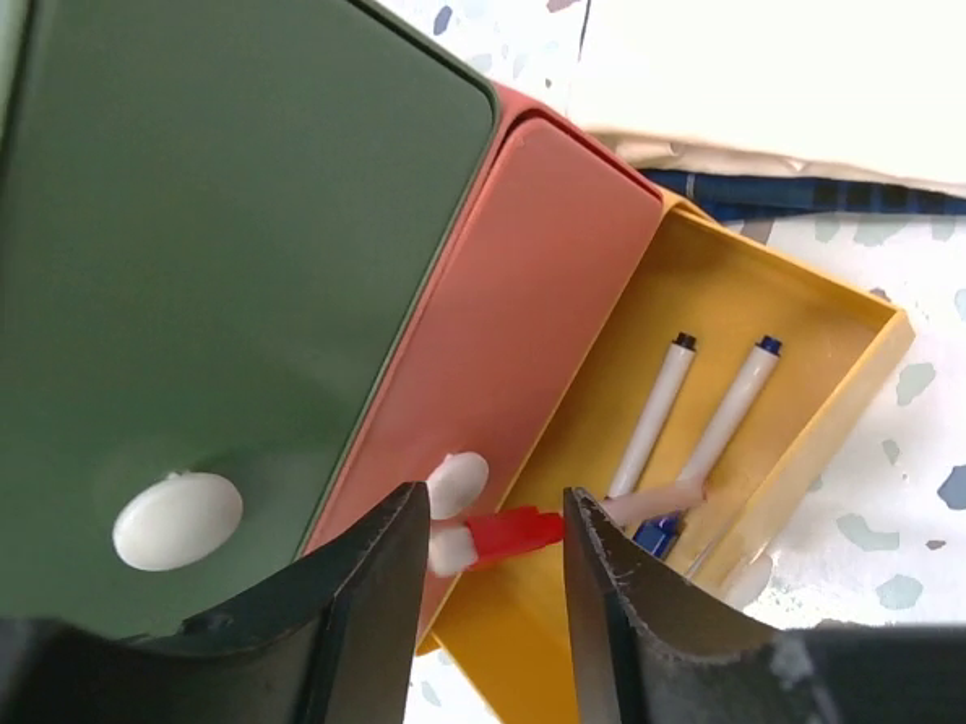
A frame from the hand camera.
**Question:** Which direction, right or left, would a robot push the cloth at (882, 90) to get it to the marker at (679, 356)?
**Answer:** Left

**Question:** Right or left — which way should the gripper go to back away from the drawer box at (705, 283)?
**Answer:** Left

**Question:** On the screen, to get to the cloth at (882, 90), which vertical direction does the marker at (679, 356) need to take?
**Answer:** Up

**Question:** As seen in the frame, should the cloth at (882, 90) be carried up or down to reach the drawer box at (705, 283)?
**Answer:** Down

